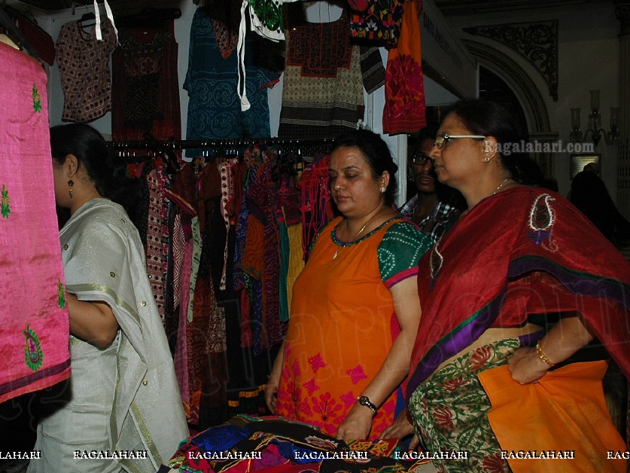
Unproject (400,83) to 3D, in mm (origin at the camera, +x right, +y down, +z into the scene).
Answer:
(478, -865, 3322)

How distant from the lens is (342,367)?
2059 millimetres

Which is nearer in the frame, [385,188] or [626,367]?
[626,367]

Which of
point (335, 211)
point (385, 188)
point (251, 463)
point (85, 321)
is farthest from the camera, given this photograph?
point (335, 211)

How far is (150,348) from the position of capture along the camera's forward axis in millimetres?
1831

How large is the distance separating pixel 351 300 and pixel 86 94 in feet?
9.06

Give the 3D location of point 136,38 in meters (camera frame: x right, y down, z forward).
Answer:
(-1.20, -1.34, 3.81)

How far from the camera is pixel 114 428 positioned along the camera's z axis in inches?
71.0

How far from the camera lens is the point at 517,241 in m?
1.82

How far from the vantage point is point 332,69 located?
351 centimetres

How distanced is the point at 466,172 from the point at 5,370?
4.94 ft

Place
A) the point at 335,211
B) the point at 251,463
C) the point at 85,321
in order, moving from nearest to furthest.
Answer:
the point at 251,463 → the point at 85,321 → the point at 335,211

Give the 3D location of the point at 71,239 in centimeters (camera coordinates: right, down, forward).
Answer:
(-77, 1, 177)

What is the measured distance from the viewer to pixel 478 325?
180 cm

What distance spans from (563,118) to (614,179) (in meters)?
1.12

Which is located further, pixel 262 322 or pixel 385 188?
pixel 262 322

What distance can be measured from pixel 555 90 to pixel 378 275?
7.81m

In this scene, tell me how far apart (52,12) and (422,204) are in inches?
111

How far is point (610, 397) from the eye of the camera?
2.04 meters

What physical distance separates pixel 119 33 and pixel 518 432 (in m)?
3.49

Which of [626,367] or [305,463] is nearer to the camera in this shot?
[305,463]

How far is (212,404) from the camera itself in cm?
341

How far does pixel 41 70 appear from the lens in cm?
125
